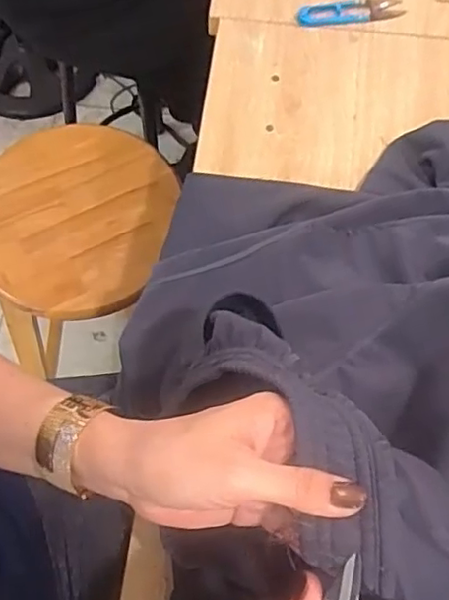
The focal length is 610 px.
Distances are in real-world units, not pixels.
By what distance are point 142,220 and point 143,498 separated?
0.540 meters

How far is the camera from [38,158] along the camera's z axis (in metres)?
0.823

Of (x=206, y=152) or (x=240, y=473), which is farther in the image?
(x=206, y=152)

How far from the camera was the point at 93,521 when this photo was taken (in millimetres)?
489

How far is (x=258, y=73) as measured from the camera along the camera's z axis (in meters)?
0.688

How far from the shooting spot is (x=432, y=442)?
0.406 m

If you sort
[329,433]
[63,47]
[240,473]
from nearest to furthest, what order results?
[240,473] → [329,433] → [63,47]

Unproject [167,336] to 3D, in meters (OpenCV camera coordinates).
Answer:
(-0.050, 0.033, 0.530)

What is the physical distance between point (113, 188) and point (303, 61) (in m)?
0.283

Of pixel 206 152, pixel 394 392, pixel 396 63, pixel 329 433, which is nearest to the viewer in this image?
pixel 329 433

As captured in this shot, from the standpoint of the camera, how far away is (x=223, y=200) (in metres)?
0.600

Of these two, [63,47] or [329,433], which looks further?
[63,47]

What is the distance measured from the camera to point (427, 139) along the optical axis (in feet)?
2.068

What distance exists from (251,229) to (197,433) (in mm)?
318

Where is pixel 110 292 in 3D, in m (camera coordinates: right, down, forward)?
(-0.140, -0.008, 0.743)

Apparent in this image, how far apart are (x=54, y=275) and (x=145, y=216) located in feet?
0.453

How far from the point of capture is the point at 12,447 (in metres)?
0.320

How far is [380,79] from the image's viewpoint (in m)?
0.691

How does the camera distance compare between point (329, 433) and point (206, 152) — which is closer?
point (329, 433)

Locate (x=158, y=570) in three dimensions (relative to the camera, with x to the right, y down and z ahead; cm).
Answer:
(-5.4, 21.8, 47.0)

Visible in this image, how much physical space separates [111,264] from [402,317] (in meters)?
0.395

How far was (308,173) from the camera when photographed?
62.1 centimetres

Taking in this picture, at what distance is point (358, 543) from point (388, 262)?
0.337m
